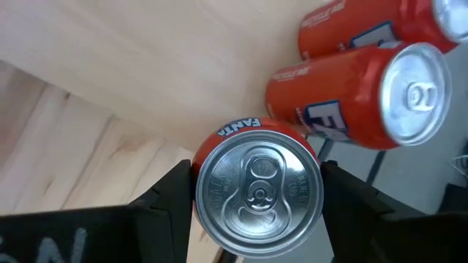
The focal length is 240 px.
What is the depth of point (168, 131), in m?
0.20
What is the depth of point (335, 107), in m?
0.14
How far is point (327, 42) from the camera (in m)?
0.20
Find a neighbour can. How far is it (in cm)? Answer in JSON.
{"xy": [349, 24], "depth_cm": 17.3}
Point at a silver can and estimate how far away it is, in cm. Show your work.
Location: (417, 80)
Edge pixels: (415, 44), (415, 145)
Size in the image = 145 − 44 = 101 px
Real size ≈ 5.5 cm
Distance = focal length × real size ÷ size in the image = 240 × 5.5 ÷ 101 = 13.1 cm
